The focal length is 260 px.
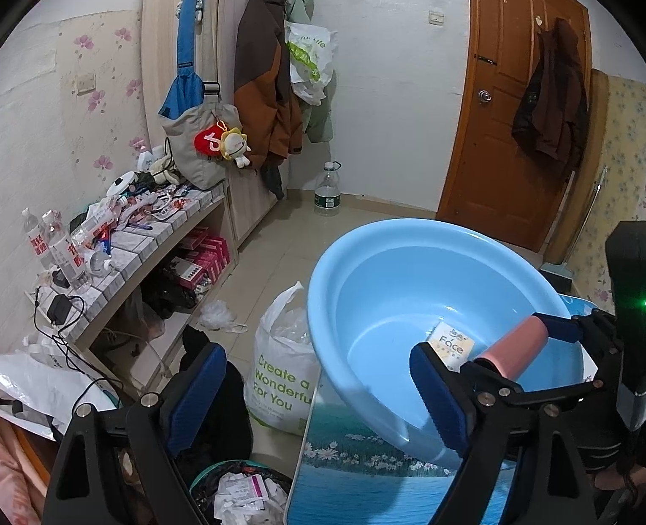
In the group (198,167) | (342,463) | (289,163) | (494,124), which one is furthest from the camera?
(289,163)

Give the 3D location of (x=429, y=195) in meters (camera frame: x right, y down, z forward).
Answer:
(0.681, -0.432, 1.535)

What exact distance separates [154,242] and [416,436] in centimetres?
75.9

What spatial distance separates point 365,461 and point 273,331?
47.6cm

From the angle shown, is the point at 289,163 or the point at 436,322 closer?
the point at 436,322

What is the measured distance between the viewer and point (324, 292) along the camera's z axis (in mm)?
189

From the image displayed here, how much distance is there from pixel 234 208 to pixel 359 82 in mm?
992

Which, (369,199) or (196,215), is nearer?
(196,215)

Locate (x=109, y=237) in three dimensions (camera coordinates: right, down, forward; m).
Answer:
(-0.660, -0.087, 0.603)

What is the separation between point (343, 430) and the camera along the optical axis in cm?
18.8

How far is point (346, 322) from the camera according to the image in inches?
9.34

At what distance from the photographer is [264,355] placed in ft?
1.932

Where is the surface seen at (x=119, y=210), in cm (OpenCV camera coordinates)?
(-65.9, -17.8, 64.2)

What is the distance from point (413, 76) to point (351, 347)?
58.52 inches

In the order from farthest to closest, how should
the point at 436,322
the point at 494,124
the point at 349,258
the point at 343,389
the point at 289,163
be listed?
1. the point at 289,163
2. the point at 494,124
3. the point at 436,322
4. the point at 349,258
5. the point at 343,389

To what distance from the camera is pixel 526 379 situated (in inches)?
6.78

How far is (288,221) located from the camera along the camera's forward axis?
1540 mm

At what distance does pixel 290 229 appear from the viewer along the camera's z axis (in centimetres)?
147.0

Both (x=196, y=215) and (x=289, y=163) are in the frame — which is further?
(x=289, y=163)

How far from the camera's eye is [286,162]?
1.523m

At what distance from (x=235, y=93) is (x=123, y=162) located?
557 mm

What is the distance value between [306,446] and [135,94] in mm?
1298

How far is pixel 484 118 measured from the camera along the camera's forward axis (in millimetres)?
1120
